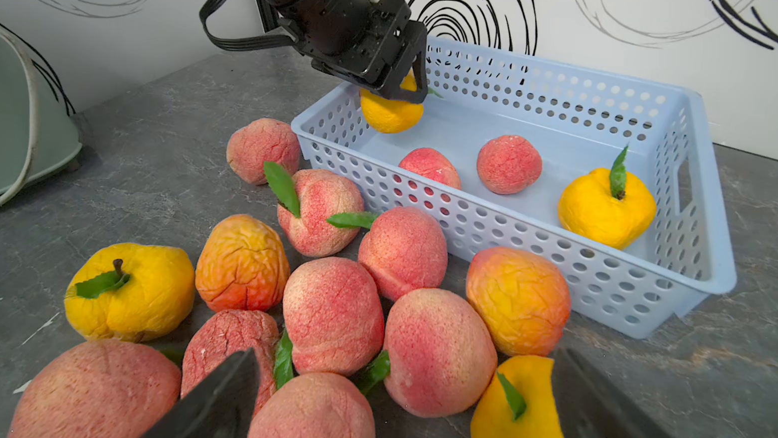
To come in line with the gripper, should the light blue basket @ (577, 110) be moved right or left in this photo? Left
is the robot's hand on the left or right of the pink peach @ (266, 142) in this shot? Right
